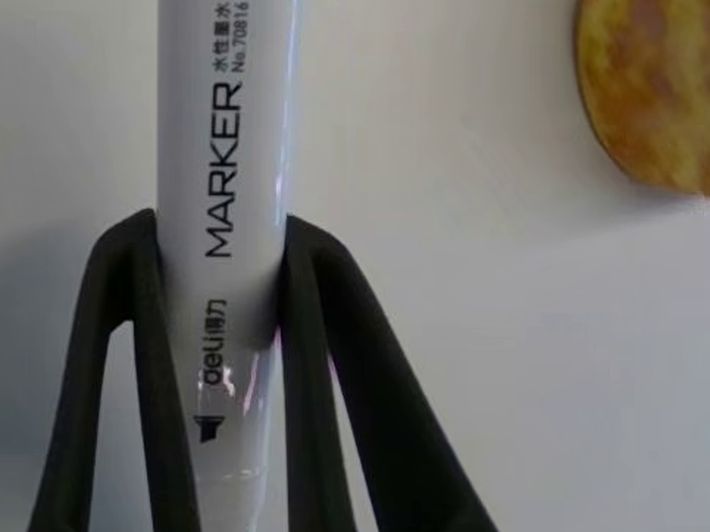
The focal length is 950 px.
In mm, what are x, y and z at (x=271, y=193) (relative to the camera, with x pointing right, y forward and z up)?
(-10, 105, 8)

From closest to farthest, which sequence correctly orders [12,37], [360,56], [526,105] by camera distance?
[12,37]
[360,56]
[526,105]

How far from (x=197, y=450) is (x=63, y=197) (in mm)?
46

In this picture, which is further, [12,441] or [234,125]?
[12,441]

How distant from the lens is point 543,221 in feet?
0.659

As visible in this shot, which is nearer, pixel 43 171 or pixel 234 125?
pixel 234 125

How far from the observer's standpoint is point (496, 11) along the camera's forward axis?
189mm

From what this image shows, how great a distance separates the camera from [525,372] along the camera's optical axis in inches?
7.94

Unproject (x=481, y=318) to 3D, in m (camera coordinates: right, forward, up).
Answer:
(0.023, 0.193, -0.010)

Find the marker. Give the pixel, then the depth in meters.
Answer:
(232, 43), 0.096 meters

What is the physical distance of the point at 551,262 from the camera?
20.4 centimetres

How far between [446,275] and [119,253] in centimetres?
8.9

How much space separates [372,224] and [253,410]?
0.213ft

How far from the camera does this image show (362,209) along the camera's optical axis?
17.4 centimetres

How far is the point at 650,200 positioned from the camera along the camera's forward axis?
8.68 inches

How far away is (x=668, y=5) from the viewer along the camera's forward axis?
0.598ft

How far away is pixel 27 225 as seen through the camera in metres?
0.135

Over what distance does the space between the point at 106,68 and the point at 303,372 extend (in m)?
0.069
